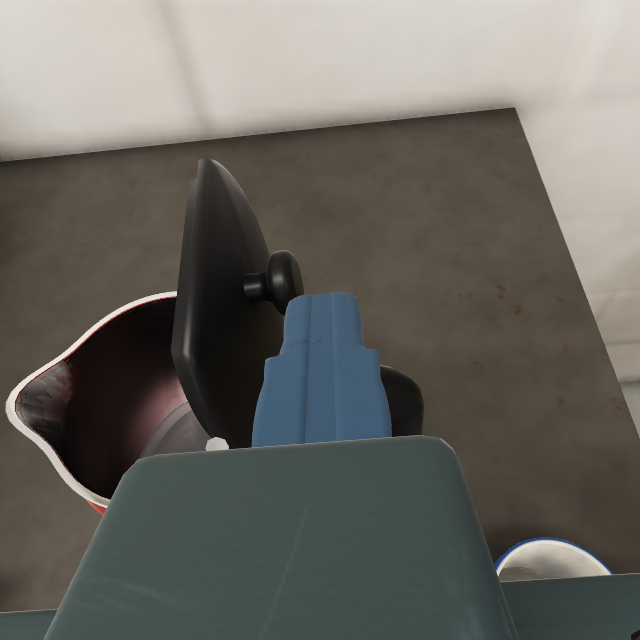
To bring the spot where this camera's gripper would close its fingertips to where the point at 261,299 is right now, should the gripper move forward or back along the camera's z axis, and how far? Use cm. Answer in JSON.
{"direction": "forward", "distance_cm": 2.9}

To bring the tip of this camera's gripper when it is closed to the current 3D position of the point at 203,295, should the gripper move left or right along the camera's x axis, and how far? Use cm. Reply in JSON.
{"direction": "left", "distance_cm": 3.8}

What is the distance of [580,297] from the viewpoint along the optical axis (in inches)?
20.46

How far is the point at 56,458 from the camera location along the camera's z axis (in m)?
0.255

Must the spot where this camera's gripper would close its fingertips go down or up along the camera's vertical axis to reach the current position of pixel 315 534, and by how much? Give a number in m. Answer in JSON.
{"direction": "down", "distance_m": 0.017}

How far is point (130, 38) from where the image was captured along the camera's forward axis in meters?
0.574

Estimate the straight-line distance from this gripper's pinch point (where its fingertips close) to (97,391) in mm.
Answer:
210

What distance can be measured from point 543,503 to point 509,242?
26.4 cm

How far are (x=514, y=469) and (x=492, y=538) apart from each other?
2.32 inches

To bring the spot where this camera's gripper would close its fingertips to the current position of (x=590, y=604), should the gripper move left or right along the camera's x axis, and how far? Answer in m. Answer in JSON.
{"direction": "right", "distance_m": 0.027}

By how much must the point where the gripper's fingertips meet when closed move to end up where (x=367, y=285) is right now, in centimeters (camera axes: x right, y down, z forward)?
(4.7, -3.5, 38.0)

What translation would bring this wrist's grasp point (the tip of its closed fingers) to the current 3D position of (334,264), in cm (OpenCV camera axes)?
(1.4, -5.8, 39.8)

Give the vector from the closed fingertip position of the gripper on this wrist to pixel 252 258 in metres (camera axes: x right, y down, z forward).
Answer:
(-0.028, -0.023, 0.042)

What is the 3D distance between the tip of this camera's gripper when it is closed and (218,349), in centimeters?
3.4

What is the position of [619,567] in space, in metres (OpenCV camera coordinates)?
(0.221, 0.183, 0.397)

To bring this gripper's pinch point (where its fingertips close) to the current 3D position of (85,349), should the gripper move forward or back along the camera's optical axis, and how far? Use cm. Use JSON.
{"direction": "forward", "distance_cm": 12.5}

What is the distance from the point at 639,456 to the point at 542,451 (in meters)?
0.076

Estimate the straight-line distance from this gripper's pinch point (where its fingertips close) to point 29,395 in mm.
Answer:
193

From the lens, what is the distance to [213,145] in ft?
2.237

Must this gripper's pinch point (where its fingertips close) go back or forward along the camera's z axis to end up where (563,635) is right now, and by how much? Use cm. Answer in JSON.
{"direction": "back", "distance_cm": 11.5}
